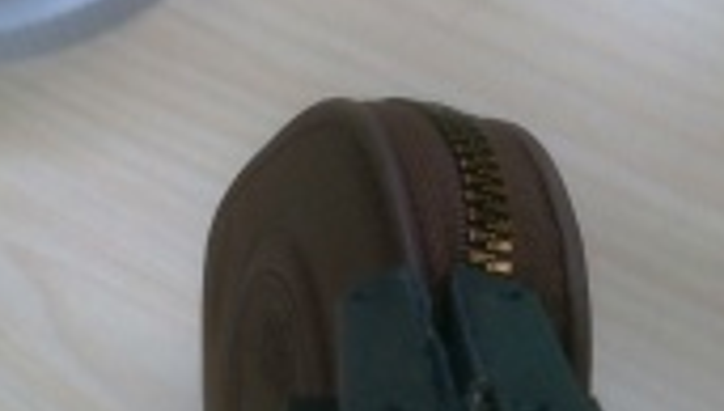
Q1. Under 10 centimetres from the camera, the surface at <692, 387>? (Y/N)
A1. N

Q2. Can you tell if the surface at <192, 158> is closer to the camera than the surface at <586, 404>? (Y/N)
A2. N

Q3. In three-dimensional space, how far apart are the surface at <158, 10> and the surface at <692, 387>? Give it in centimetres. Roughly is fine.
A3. roughly 21 centimetres

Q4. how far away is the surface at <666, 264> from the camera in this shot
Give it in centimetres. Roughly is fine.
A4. roughly 28 centimetres

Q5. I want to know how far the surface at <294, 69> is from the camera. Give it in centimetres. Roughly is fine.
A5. roughly 31 centimetres

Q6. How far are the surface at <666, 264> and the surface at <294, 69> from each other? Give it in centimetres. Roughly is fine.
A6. roughly 14 centimetres

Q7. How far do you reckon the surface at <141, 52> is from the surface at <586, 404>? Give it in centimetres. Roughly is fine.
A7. roughly 26 centimetres

